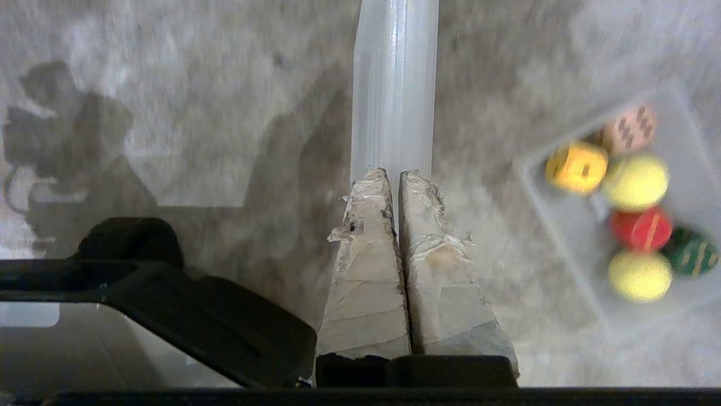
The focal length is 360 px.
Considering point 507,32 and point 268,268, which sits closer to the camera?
point 507,32

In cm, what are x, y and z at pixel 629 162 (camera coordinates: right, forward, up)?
(31.4, 41.5, 5.0)

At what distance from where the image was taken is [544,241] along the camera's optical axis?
1.593 ft

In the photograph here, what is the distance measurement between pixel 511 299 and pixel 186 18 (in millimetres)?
571

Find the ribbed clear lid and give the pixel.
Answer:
(394, 84)

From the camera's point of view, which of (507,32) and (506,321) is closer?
(507,32)

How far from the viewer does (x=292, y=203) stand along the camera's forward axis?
0.499 m

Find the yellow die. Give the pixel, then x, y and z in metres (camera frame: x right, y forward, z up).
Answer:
(576,166), at (0.250, 0.414, 0.044)

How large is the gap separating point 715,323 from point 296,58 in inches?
26.64

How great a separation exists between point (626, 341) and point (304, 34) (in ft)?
2.013

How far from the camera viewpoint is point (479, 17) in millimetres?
427

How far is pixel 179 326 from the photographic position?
30.6 cm

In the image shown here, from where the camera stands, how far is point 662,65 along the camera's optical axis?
42.5 cm

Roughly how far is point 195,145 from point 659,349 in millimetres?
715

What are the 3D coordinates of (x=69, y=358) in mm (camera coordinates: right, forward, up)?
(-244, 299, -129)

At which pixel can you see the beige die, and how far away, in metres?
[630, 129], 0.401 metres

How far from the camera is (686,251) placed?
0.444 metres

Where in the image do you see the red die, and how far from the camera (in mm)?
[641,229], 442 mm

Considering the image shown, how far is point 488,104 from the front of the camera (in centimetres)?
45.0

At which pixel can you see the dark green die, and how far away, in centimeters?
(692,255), 44.5 centimeters

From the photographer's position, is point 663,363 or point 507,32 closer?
point 507,32

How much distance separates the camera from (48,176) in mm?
513

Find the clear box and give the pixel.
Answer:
[540,208]
